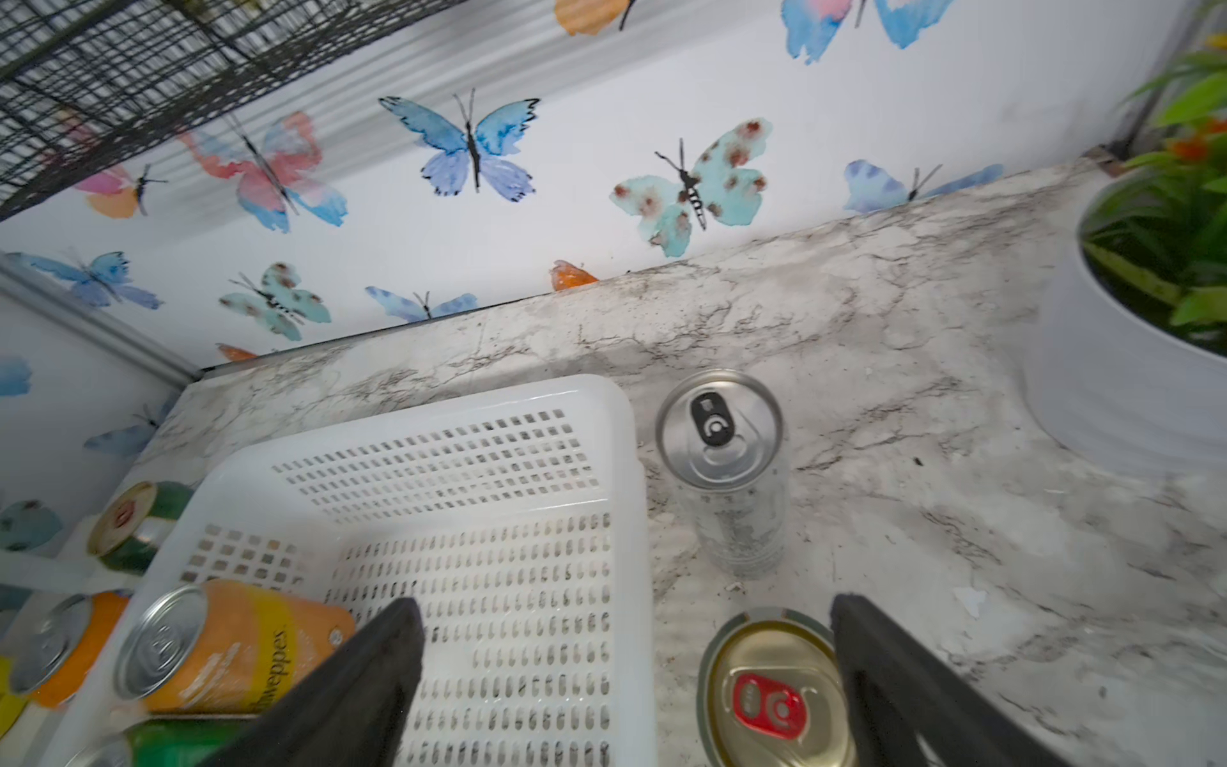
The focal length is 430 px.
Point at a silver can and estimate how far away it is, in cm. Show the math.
Position in the image: (722, 443)
Edges: (672, 482), (788, 467)
Apparent size = √((788 − 672)² + (482 − 467)²) = 117 px
True size ≈ 4.6 cm
Distance from the camera = focal length × true size / apparent size = 430 × 4.6 / 117 = 16.9 cm
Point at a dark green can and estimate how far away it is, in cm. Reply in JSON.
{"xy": [134, 525], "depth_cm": 30.8}
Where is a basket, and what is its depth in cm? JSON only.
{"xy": [475, 504], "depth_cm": 34.8}
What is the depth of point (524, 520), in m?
0.342
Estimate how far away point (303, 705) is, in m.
0.069
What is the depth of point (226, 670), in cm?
24.0
